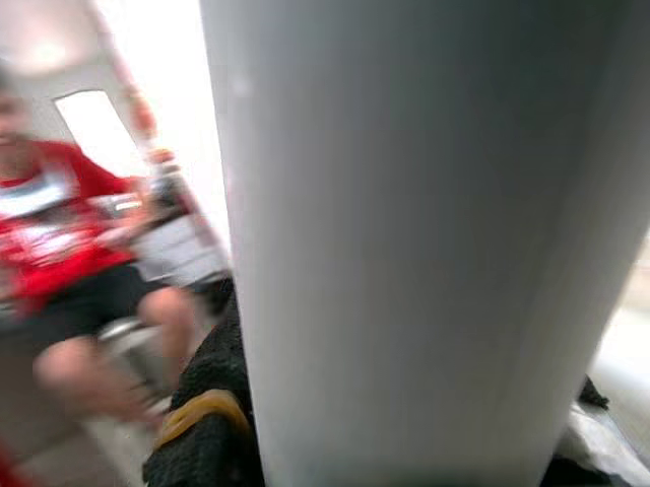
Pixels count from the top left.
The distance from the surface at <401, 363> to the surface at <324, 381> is 0.011 m.
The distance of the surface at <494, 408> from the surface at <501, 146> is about 0.036 m.
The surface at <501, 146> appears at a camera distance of 0.039 m.
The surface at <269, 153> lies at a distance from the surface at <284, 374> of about 0.031 m.
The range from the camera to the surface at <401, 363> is 0.051 m.
